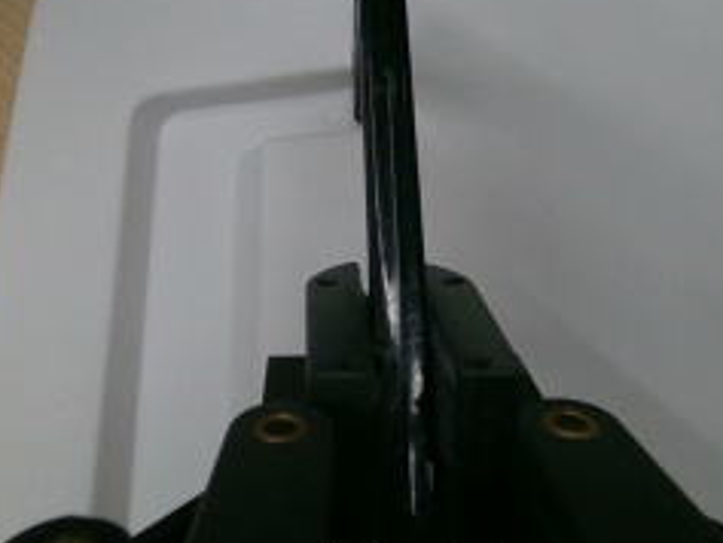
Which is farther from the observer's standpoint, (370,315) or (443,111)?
(443,111)

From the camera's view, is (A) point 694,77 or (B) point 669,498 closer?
(B) point 669,498

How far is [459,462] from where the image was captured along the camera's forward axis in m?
0.08

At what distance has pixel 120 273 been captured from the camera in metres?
0.17

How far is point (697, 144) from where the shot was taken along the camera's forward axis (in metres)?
0.16

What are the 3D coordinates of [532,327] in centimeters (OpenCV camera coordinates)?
(3.9, 1.3, 15.3)

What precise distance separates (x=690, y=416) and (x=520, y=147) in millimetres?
72

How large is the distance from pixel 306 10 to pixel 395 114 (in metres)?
0.10

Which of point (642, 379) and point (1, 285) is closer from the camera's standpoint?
point (642, 379)

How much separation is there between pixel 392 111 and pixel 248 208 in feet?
0.26

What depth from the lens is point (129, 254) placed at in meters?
0.17

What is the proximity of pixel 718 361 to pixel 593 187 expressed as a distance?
1.85 inches

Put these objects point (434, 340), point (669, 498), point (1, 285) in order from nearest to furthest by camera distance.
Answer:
point (669, 498), point (434, 340), point (1, 285)

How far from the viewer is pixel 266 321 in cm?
15.8

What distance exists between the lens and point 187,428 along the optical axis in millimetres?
155

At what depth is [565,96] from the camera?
16.8cm

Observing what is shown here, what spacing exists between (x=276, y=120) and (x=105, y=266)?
0.192ft

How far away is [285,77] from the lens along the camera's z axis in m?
0.17

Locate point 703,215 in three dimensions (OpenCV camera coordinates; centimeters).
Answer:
(7.7, -1.3, 15.3)

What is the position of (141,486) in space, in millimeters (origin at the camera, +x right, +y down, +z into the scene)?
(-51, 50, 152)

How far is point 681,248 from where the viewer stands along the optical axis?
15.2 centimetres

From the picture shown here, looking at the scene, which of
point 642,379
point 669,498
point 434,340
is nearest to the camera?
point 669,498
